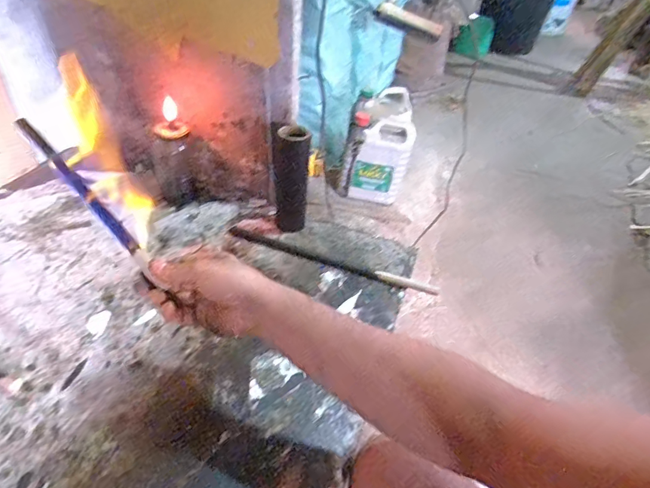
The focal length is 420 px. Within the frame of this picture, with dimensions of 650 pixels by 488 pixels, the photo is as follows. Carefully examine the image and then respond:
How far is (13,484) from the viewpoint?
41.4 centimetres

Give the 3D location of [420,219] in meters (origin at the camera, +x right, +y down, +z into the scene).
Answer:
(0.288, -0.074, 1.265)

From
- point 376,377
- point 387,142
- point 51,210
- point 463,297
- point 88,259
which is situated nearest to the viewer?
point 376,377

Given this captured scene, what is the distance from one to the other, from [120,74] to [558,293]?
49.73 inches

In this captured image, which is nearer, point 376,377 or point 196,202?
point 376,377

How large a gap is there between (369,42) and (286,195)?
0.848 meters

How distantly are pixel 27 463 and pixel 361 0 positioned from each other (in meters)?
1.294

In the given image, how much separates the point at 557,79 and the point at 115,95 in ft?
6.384

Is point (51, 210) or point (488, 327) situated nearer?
point (51, 210)

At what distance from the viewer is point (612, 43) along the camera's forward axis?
218.5 centimetres

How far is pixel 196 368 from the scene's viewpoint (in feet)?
1.722

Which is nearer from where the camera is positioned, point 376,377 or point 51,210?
point 376,377

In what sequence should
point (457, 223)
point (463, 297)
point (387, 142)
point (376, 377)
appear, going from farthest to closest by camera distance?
1. point (457, 223)
2. point (463, 297)
3. point (387, 142)
4. point (376, 377)

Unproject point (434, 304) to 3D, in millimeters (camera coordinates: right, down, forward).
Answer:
(294, 161, 1130)

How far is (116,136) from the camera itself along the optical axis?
0.817 metres

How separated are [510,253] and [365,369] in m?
1.099

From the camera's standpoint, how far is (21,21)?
28.25 inches

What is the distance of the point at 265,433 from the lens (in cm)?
47.1

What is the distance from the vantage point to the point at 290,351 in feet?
1.295

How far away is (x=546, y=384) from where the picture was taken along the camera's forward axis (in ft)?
3.249

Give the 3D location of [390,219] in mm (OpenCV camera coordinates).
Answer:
(184, -70, 1186)

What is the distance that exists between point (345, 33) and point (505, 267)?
2.797 feet

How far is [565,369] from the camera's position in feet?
4.108
